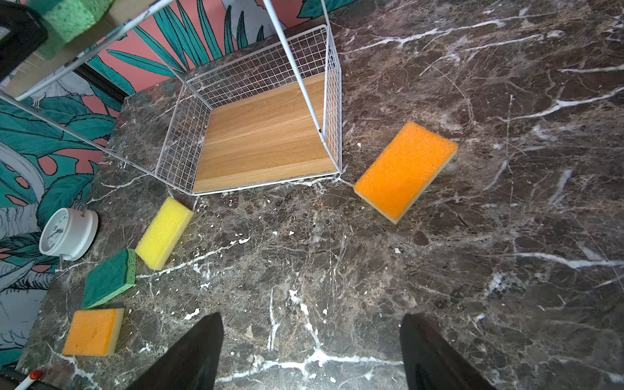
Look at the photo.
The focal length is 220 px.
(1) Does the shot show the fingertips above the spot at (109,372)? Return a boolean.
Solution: true
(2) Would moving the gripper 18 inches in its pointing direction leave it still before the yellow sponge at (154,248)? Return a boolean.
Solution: false
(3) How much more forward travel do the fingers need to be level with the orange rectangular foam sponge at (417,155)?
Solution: 0.21 meters
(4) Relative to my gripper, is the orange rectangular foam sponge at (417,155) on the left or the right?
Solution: right
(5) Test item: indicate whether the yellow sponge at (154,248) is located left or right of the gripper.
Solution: left
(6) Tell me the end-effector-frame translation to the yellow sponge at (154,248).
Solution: left: 0.28 meters; down: 0.17 meters; forward: 0.27 meters
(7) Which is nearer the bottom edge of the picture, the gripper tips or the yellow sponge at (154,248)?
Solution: the gripper tips
